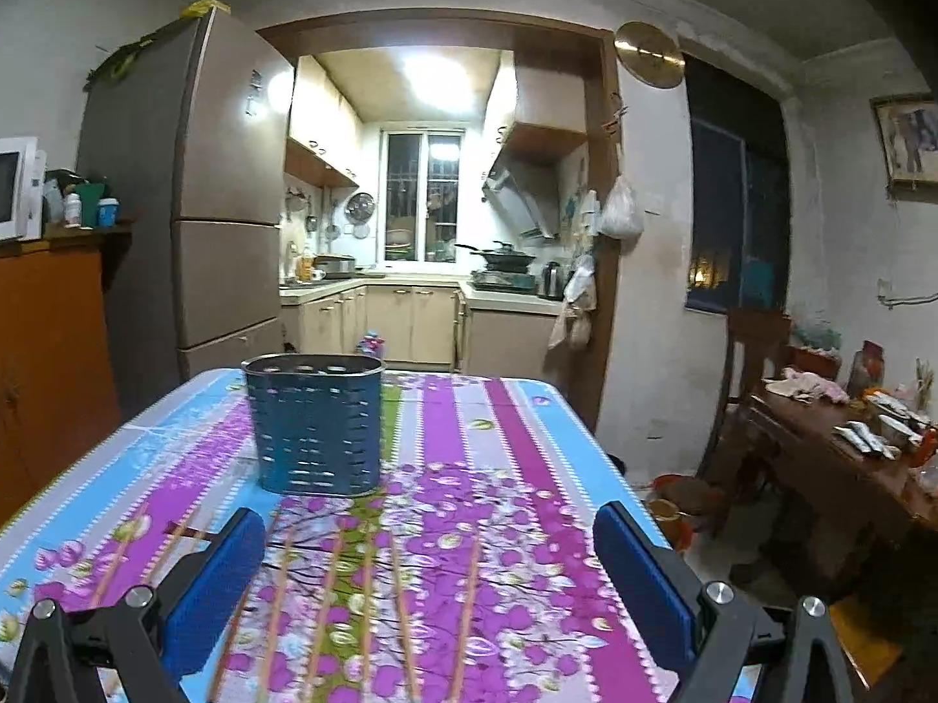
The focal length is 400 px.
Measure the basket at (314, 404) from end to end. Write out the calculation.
Real span: about 15.8 cm
Opposite edges: (308, 494), (312, 355)
Span in the image = sqrt((312 - 308)^2 + (494 - 355)^2) = 139 px
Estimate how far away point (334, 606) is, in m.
0.280
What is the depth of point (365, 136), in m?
3.094
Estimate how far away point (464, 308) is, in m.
2.050
